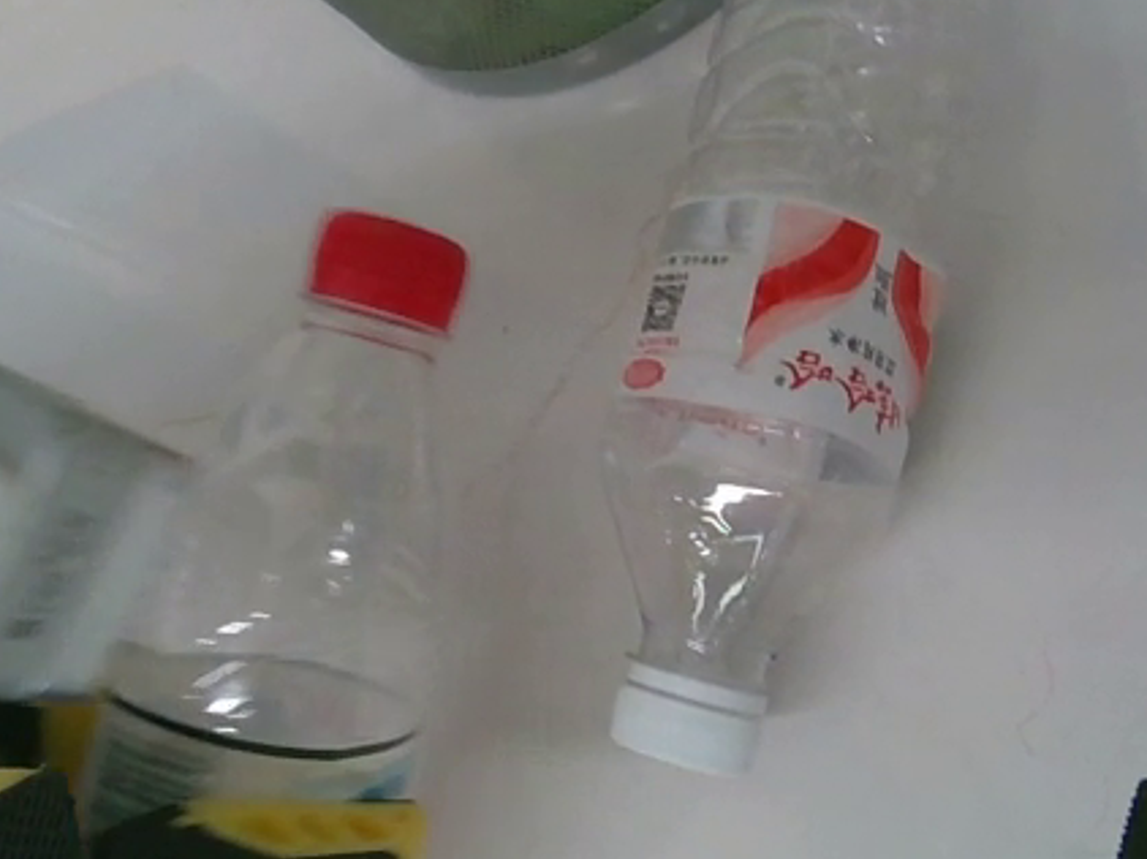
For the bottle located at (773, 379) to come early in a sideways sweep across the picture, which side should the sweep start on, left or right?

right

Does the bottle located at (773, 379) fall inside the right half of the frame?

yes

